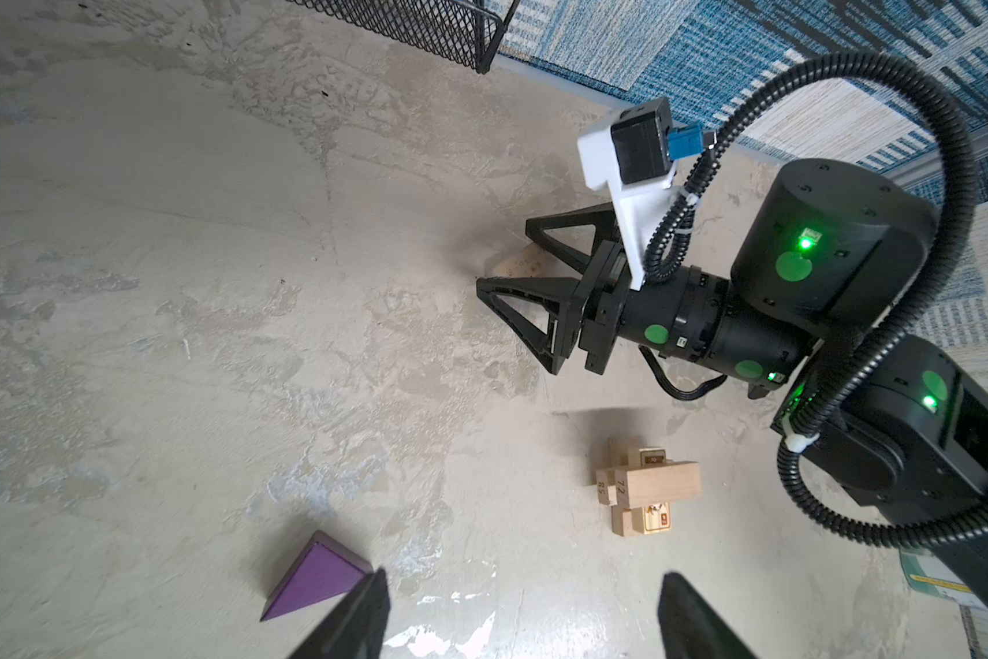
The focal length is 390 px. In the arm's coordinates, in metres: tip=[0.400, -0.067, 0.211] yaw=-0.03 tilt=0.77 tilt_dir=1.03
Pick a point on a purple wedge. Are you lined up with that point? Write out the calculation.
Purple wedge: at (316, 576)
Where the gripper would land if it went straight down: (398, 465)
Error right in the picture ≈ -0.046 m
Error up in the picture ≈ -0.049 m
Picture right, in the arm's axes = (cos(yaw), sin(yaw)) = (cos(-0.03), sin(-0.03)) = (1.000, -0.030)
Picture up, in the arm's axes = (-sin(yaw), cos(yaw)) = (0.030, 1.000)
Move = error right × picture right + error up × picture up = -0.046 × (1.000, -0.030) + (-0.049) × (0.030, 1.000) = (-0.047, -0.048) m
Goal = tip + move = (0.400, -0.067) + (-0.047, -0.048) = (0.353, -0.115) m
Length of the move = √((-0.047)² + (-0.048)²) = 0.067 m
Lined up (within 0.02 m)? 0.067 ≥ 0.02, so no
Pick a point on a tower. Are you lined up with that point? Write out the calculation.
Tower: at (649, 486)
Where the gripper would land if it went straight down: (398, 465)
Error right in the picture ≈ 0.174 m
Error up in the picture ≈ -0.019 m
Picture right, in the arm's axes = (cos(yaw), sin(yaw)) = (cos(-0.03), sin(-0.03)) = (1.000, -0.030)
Picture up, in the arm's axes = (-sin(yaw), cos(yaw)) = (0.030, 1.000)
Move = error right × picture right + error up × picture up = 0.174 × (1.000, -0.030) + (-0.019) × (0.030, 1.000) = (0.173, -0.024) m
Goal = tip + move = (0.400, -0.067) + (0.173, -0.024) = (0.573, -0.091) m
Length of the move = √(0.173² + (-0.024)²) = 0.175 m
Lined up (within 0.02 m)? 0.175 ≥ 0.02, so no
